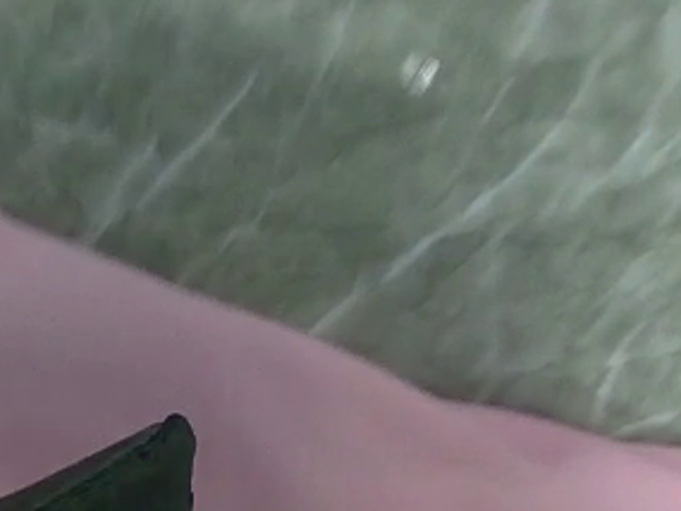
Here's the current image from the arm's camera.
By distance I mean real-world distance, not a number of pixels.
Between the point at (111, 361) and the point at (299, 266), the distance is 0.04 m.
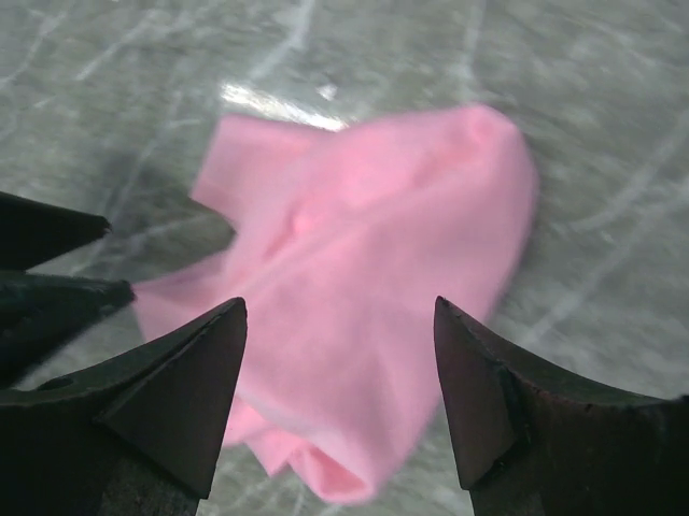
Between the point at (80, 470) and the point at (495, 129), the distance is 0.23 m.
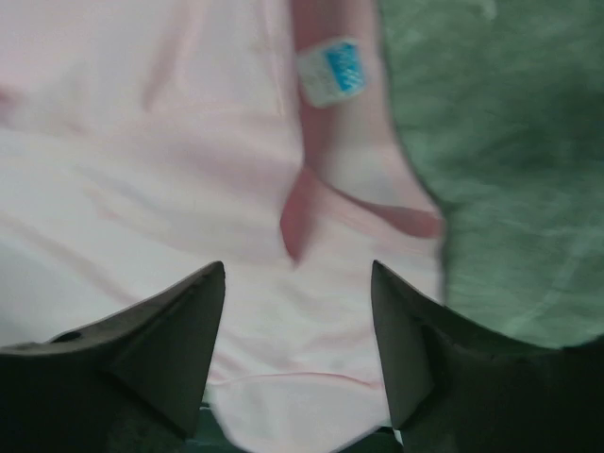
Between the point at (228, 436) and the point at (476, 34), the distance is 0.39 m.
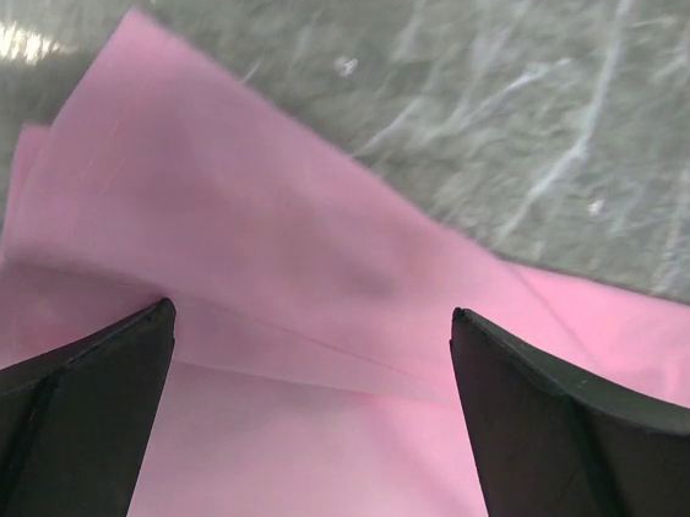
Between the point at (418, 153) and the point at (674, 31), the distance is 0.18 m.
